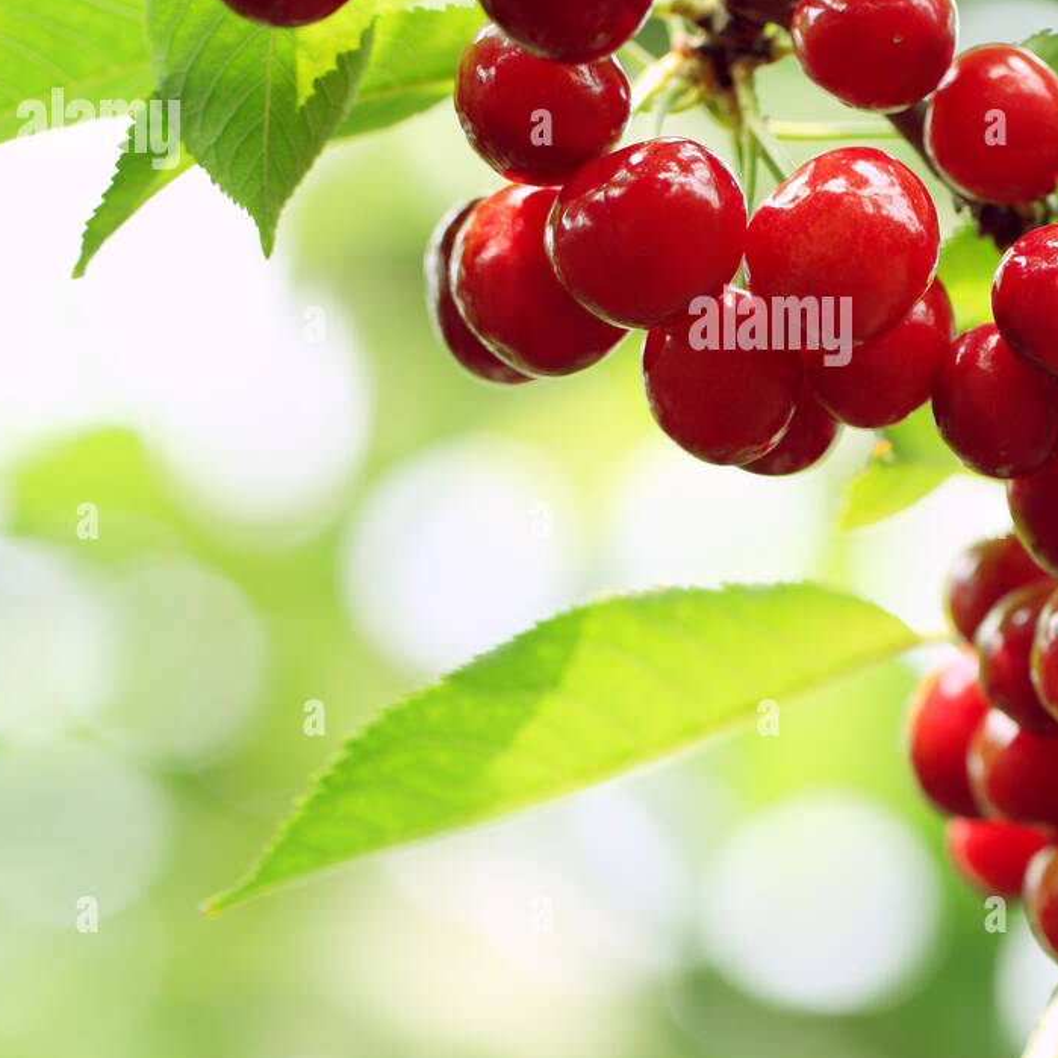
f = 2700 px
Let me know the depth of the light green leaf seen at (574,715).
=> 30.9 cm.
